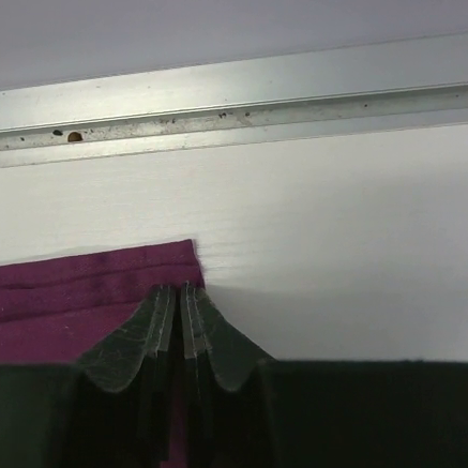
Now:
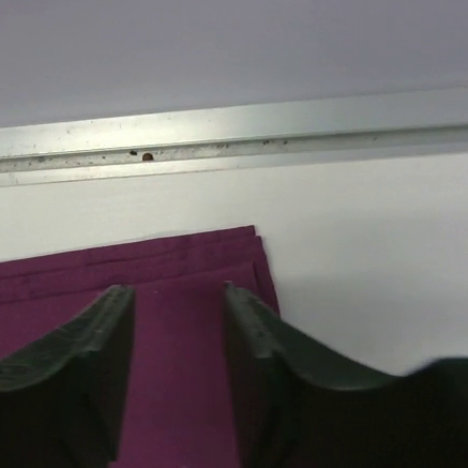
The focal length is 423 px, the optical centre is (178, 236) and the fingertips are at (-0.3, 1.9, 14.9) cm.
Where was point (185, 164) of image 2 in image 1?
[119, 145]
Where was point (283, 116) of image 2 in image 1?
[244, 78]
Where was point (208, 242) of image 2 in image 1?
[131, 262]
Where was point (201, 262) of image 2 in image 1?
[120, 291]
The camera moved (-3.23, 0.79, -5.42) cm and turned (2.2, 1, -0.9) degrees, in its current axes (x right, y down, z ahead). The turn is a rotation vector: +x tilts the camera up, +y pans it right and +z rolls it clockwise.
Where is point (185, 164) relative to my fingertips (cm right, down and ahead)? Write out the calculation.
In image 1: (119, 145)
Lens distortion: small
Corrected for the turn = (119, 145) rotated by (-2.2, -1, 0.9) degrees = (113, 161)
Disparity in x = 113 - 185 = -72 px
Pixels from centre = 113 - 178 = -65 px
Depth = (focal length * move right - pixels from centre * move ahead) / disparity = (423 * (-3.23) - (-65) * (-5.42)) / (-72) = (-1366.29 - 352.3) / (-72) = -1718.59 / (-72) = 23.9 cm
Right of the camera = (x - centre x) * depth / focal length = (185 - 178) * 23.9 / 423 = 0.4 cm
Down from the camera = (y - centre y) * depth / focal length = (164 - 236) * 23.9 / 423 = -4.1 cm
From the fingertips = (right, down, depth) - fingertips = (0.4, -4.1, 23.9) - (-0.3, 1.9, 14.9) = (0.7, -6.0, 9.0) cm
Between the fingers? no
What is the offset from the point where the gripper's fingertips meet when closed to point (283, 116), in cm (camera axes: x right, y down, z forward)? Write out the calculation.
In image 1: (244, 78)
Lens distortion: small
Corrected for the turn = (244, 78) rotated by (-2.2, -1, 0.9) degrees = (238, 98)
Disparity in x = 238 - 283 = -45 px
Pixels from centre = 238 - 178 = 60 px
Depth = (focal length * move right - pixels from centre * move ahead) / disparity = (423 * (-3.23) - 60 * (-5.42)) / (-45) = (-1366.29 - (-325.2)) / (-45) = -1041.09 / (-45) = 23.1 cm
Right of the camera = (x - centre x) * depth / focal length = (283 - 178) * 23.1 / 423 = 5.7 cm
Down from the camera = (y - centre y) * depth / focal length = (116 - 236) * 23.1 / 423 = -6.6 cm
From the fingertips = (right, down, depth) - fingertips = (5.7, -6.6, 23.1) - (-0.3, 1.9, 14.9) = (6.0, -8.5, 8.2) cm
Between the fingers? no
